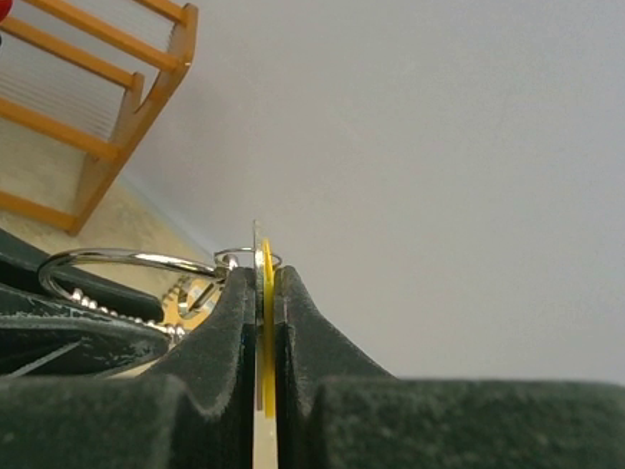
Which has more distance from the camera: the point at [288, 109] or the point at [220, 204]? The more distant is the point at [220, 204].
What's the distance to the point at [142, 217] from the camera position? Answer in millimeters. Around 770 millimetres.
Which one is less deep in the scene, the point at [175, 22] or the point at [300, 274]? The point at [175, 22] is closest.
what is distance of the point at [479, 235] to the camera
Answer in millimeters. Its depth is about 687 millimetres.
What distance is the point at [238, 234] from the camera at? Answer in millimeters. It's about 799 millimetres away.
